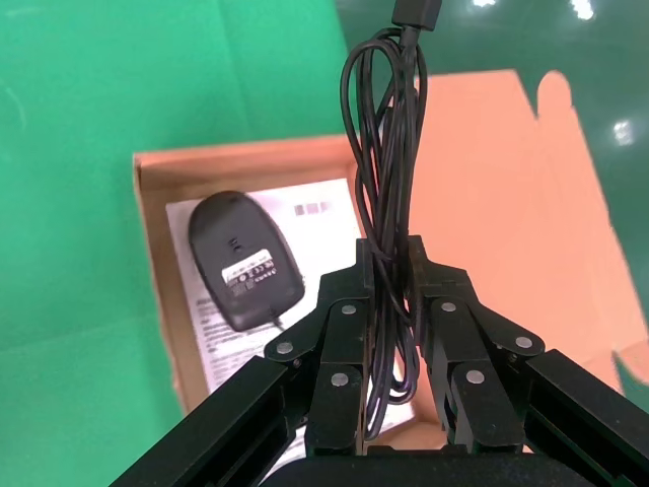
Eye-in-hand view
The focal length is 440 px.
**Does the camera see the spot at (323, 68) from a shorter distance than the spot at (296, 356)? Yes or no?**
No.

**So which is further, the spot at (335, 229) or the spot at (475, 373)? Use a full sentence.**
Looking at the spot at (335, 229) and the spot at (475, 373), the one further back is the spot at (335, 229).

**distance camera the spot at (313, 184)
[inches] Use a full sentence.**
The range from the camera to the spot at (313, 184) is 14.9 inches.

**what depth is the spot at (148, 81) at
[inches] Use a full sentence.**
Seen from the camera, the spot at (148, 81) lies at a depth of 14.0 inches.

**What's the depth of the spot at (481, 199) in this frame? [inches] Use a full sentence.**
The spot at (481, 199) has a depth from the camera of 15.1 inches.

**What's the straight distance from the spot at (323, 68) over to the spot at (481, 199)? [inches] Use a full sentence.**
Between the spot at (323, 68) and the spot at (481, 199), the distance is 7.5 inches.

